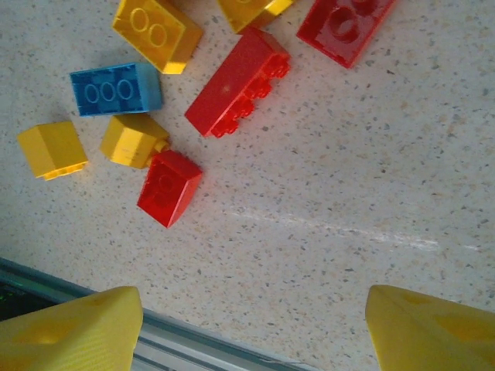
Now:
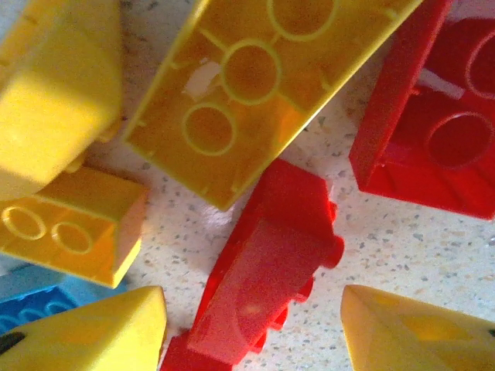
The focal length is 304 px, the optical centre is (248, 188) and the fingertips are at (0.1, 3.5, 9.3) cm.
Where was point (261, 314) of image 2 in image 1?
[229, 92]
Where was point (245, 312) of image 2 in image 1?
[222, 90]
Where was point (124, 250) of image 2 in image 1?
[177, 54]
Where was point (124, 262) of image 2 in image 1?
[173, 64]
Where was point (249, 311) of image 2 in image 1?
[224, 89]
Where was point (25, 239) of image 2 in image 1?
[134, 30]
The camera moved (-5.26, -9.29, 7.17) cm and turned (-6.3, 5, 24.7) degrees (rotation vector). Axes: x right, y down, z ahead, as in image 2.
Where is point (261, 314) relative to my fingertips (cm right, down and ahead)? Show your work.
Match in image 1: (229, 92)
Lens distortion: small
Without the rotation = (229, 92) rotated by (6.3, -5, -24.7) degrees = (154, 77)
Disparity in y = 77 − 314 = -237 px
Pixels from centre = 77 − 188 = -111 px
Depth = (focal length × move down − pixels from centre × move ahead) / disparity = (304 × (-9.29) − (-111) × 7.17) / (-237) = (-2824.16 − (-795.87)) / (-237) = -2028.29 / (-237) = 8.6 cm
Right of the camera = (x − centre x) × depth / focal length = (261 − 248) × 8.6 / 304 = 0.4 cm
Down from the camera = (y − centre y) × depth / focal length = (314 − 188) × 8.6 / 304 = 3.6 cm
Offset = (right, down, depth) − fingertips = (0.4, 3.6, 8.6) − (0.1, 3.5, 9.3) = (0.3, 0.1, -0.7) cm
Between the fingers? yes
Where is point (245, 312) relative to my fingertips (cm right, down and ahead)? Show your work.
Match in image 1: (222, 90)
Lens distortion: small
Without the rotation = (222, 90) rotated by (6.3, -5, -24.7) degrees = (146, 78)
Disparity in y = 78 − 312 = -234 px
Pixels from centre = 78 − 188 = -110 px
Depth = (focal length × move down − pixels from centre × move ahead) / disparity = (304 × (-9.29) − (-110) × 7.17) / (-234) = (-2824.16 − (-788.7)) / (-234) = -2035.46 / (-234) = 8.7 cm
Right of the camera = (x − centre x) × depth / focal length = (245 − 248) × 8.7 / 304 = -0.1 cm
Down from the camera = (y − centre y) × depth / focal length = (312 − 188) × 8.7 / 304 = 3.5 cm
Offset = (right, down, depth) − fingertips = (-0.1, 3.5, 8.7) − (0.1, 3.5, 9.3) = (-0.2, 0.0, -0.6) cm
Between the fingers? yes
